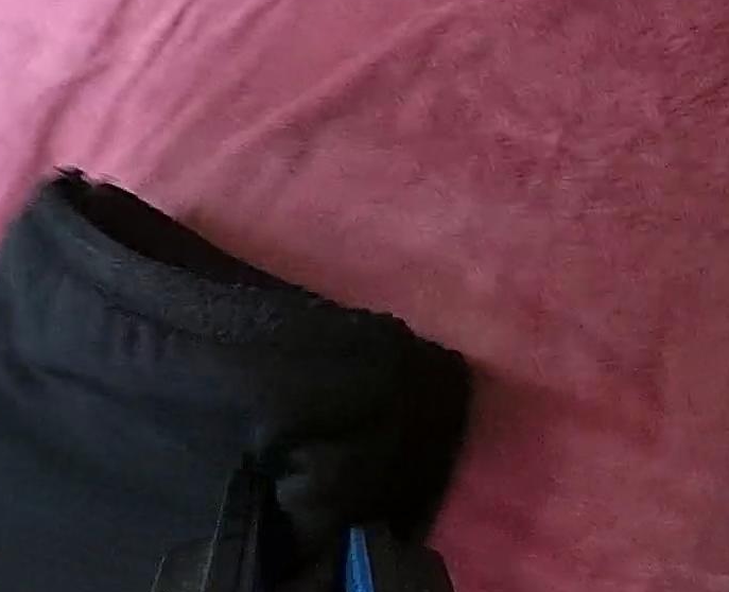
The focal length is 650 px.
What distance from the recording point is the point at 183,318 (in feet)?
0.426

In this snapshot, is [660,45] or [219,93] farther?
[219,93]

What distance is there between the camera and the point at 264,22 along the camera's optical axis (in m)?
0.208

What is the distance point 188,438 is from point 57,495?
0.054m

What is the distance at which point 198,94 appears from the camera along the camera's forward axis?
0.210m

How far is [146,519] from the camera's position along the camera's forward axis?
143mm

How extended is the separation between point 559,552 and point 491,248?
6.7 centimetres

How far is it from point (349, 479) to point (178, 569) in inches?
1.48

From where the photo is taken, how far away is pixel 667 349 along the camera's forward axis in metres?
0.120

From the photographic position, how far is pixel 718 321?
117mm

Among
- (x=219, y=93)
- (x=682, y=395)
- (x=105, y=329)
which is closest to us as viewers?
(x=682, y=395)

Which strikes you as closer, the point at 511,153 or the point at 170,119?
the point at 511,153

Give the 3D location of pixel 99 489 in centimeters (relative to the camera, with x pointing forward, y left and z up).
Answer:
(15.1, 6.7, -4.9)

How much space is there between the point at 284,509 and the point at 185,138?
0.136 metres

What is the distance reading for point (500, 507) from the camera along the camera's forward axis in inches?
4.84

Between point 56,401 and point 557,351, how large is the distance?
12.7cm

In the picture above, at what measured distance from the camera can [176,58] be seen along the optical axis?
0.223 metres

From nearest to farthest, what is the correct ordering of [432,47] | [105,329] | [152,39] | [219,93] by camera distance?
[105,329] → [432,47] → [219,93] → [152,39]

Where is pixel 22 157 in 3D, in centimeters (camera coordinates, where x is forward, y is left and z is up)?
(24.9, 14.5, 6.1)

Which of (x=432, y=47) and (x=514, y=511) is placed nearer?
(x=514, y=511)

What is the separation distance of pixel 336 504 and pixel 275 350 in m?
0.031

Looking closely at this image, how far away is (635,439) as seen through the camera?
117 mm

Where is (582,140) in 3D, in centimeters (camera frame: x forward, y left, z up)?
(14.4, -5.1, 3.6)
